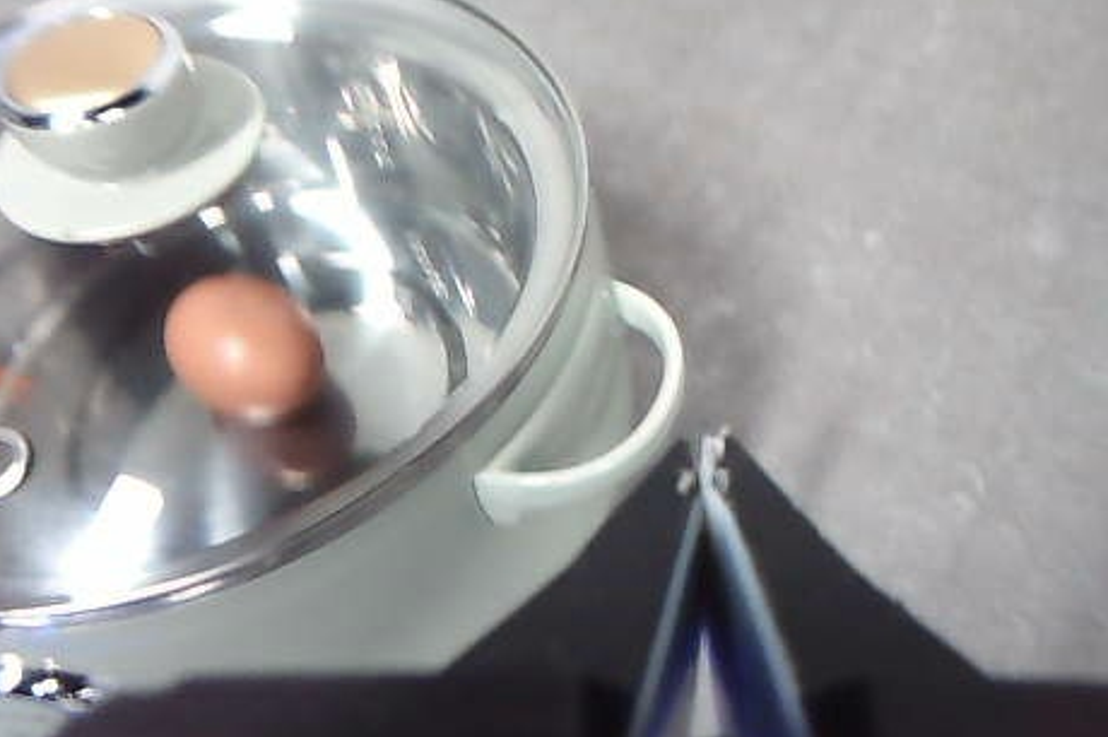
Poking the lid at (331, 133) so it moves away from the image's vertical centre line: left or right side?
right

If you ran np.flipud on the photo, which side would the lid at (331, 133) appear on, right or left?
left

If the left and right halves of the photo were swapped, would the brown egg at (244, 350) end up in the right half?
yes

